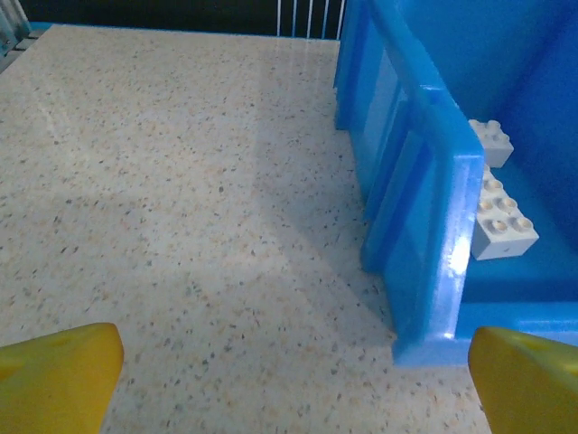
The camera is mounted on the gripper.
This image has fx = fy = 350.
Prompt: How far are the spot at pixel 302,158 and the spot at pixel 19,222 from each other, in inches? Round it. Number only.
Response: 8

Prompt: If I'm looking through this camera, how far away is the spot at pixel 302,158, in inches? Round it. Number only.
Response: 11

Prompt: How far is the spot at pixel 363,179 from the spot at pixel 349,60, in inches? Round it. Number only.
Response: 3

